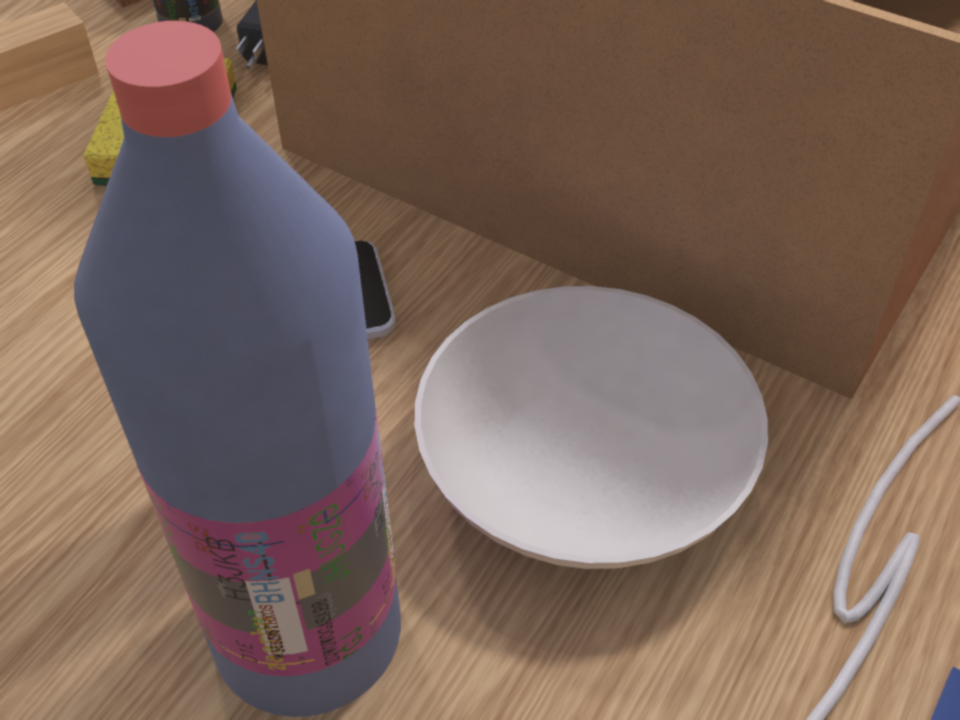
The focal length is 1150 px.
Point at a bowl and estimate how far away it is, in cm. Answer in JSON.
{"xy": [591, 426], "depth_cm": 60.6}
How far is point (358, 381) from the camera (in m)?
0.381
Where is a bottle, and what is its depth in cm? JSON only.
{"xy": [242, 381], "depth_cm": 33.6}
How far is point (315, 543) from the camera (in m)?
0.411
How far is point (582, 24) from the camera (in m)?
0.560
